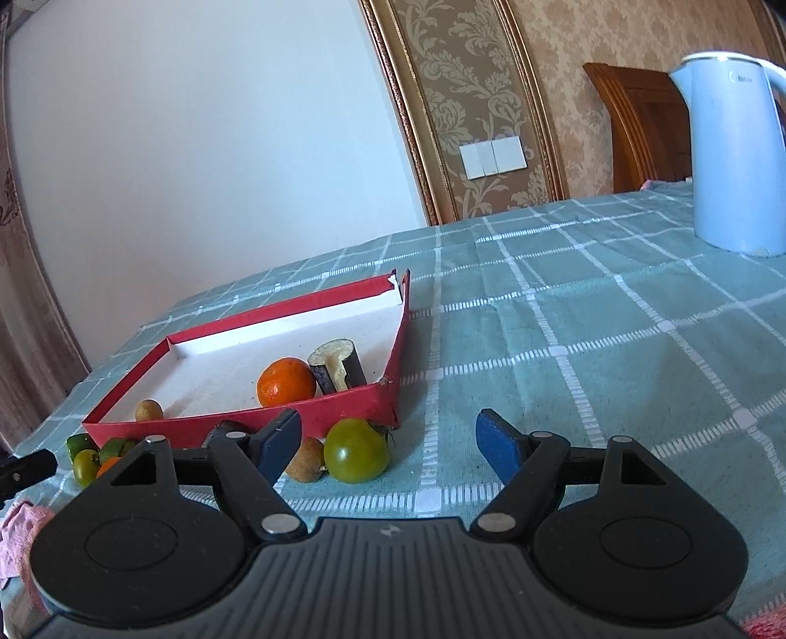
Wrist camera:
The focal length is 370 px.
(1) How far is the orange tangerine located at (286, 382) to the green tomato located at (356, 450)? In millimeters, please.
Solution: 88 millimeters
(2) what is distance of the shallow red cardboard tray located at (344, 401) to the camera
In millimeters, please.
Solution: 206 millimeters
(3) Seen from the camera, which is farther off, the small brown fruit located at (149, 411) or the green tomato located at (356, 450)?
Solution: the small brown fruit
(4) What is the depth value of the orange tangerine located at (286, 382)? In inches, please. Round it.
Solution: 9 inches
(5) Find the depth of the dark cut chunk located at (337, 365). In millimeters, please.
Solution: 246 millimeters
